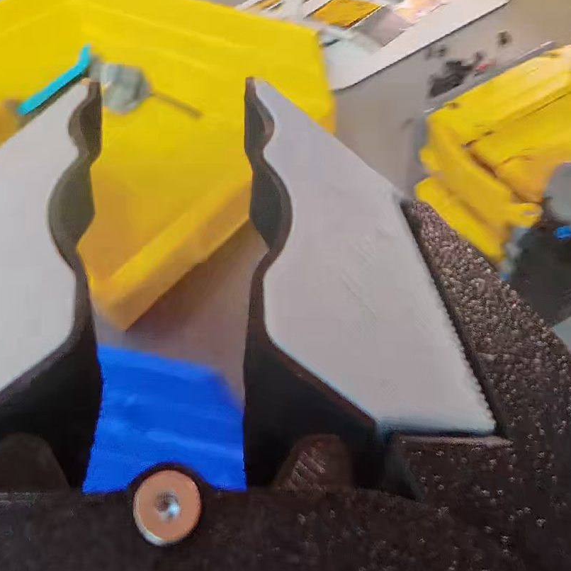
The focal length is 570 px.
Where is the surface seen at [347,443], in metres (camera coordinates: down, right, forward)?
(0.017, 0.006, 0.074)

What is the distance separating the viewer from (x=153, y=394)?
0.231m

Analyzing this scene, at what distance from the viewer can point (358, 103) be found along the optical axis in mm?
453

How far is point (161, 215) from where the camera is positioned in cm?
39.3

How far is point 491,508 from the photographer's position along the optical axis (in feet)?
0.221

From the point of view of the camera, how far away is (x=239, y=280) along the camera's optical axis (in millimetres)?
364

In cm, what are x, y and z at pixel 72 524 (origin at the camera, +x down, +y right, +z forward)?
(2.0, -2.0, 5.5)

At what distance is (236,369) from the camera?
0.331 m

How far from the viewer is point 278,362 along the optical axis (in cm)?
7.6

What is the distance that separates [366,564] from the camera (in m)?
0.058

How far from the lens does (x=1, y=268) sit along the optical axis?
7.8 centimetres
